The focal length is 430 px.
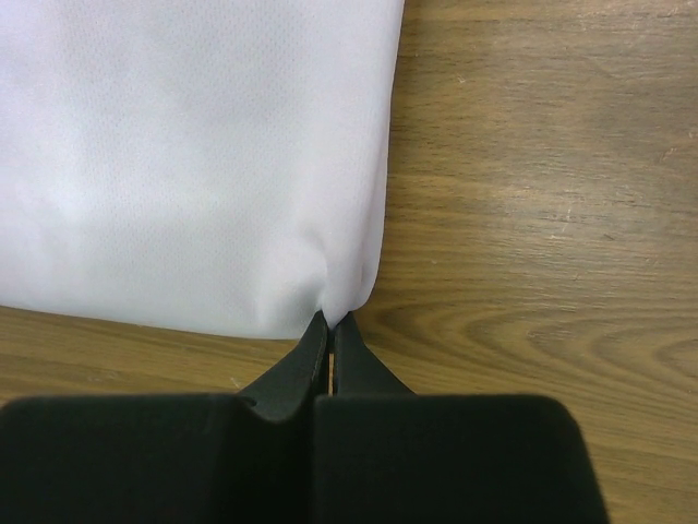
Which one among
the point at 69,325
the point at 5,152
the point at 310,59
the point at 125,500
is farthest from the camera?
the point at 69,325

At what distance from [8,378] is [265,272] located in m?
0.15

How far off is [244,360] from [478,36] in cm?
13.5

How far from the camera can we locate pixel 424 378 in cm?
15.6

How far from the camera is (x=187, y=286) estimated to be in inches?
5.91

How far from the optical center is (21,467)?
31 millimetres

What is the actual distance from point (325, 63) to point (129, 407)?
102 millimetres

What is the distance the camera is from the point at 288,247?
0.451 feet

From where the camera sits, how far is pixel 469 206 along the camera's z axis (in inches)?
4.96

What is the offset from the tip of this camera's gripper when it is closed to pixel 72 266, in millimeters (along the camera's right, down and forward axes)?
(-95, -19, 4)

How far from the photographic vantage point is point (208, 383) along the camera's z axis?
17.8 cm

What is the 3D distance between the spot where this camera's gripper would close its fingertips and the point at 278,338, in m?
0.02

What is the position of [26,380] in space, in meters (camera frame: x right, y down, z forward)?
(-0.153, 0.055, 0.199)

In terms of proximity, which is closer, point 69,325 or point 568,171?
point 568,171

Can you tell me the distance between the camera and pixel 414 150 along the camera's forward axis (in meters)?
0.12

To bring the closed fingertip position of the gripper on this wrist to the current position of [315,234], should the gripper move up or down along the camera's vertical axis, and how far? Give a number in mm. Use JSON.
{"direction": "up", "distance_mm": 29}

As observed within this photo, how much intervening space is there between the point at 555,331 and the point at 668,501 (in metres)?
0.09

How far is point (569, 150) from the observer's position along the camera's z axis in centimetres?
11.5

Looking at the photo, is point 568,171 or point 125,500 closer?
point 125,500

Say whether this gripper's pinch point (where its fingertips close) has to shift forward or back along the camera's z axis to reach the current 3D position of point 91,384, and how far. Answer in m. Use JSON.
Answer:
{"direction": "forward", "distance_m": 0.043}

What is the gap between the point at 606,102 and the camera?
4.26 inches

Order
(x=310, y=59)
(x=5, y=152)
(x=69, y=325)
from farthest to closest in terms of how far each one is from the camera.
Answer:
(x=69, y=325), (x=5, y=152), (x=310, y=59)

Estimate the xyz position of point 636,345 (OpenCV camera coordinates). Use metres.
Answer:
(0.091, 0.026, 0.136)

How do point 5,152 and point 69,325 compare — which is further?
point 69,325

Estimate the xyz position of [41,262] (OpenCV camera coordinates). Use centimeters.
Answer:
(-11.3, -0.1, 15.4)

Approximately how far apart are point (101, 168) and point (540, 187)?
0.14m

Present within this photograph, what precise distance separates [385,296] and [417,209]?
0.106 ft
